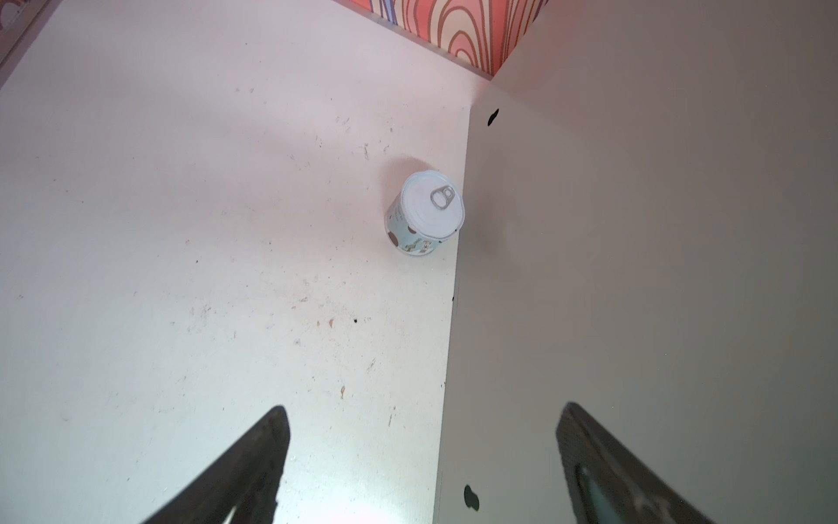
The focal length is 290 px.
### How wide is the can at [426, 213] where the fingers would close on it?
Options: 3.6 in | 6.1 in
3.6 in

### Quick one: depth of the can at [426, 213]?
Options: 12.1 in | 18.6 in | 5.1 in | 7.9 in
12.1 in

